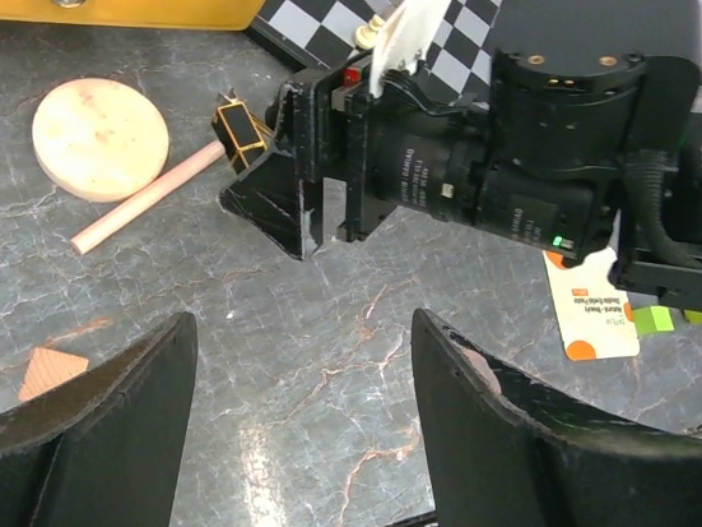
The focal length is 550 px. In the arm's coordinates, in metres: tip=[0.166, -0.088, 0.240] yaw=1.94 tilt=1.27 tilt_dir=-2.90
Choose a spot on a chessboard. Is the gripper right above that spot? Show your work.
Chessboard: pixel (314, 13)
Where the gripper would land: (167, 403)
Error right in the picture ≈ 0.092 m
Error up in the picture ≈ 0.328 m
Picture right, in the arm's axes = (cos(yaw), sin(yaw)) = (cos(1.94), sin(1.94)) = (-0.361, 0.933)
Picture up, in the arm's axes = (-sin(yaw), cos(yaw)) = (-0.933, -0.361)
Move = error right * picture right + error up * picture up = 0.092 * (-0.361, 0.933) + 0.328 * (-0.933, -0.361) = (-0.339, -0.033) m
Target = tip + move = (0.166, -0.088) + (-0.339, -0.033) = (-0.173, -0.121) m
Distance to move = sqrt((-0.339)^2 + (-0.033)^2) = 0.341 m
Lined up (within 0.02 m)? 0.341 >= 0.02, so no
